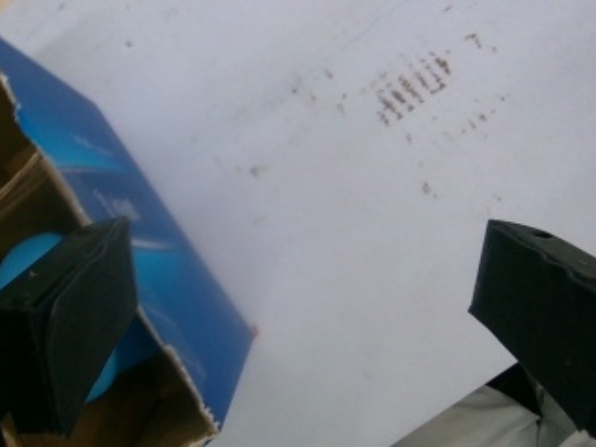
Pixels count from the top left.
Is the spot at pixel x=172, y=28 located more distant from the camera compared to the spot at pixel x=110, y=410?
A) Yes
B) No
A
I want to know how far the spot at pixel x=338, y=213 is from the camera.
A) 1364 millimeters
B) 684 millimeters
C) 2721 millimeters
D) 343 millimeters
D
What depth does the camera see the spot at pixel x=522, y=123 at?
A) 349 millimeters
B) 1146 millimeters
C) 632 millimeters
A
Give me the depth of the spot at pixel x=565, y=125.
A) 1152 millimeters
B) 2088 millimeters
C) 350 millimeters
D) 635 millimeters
C
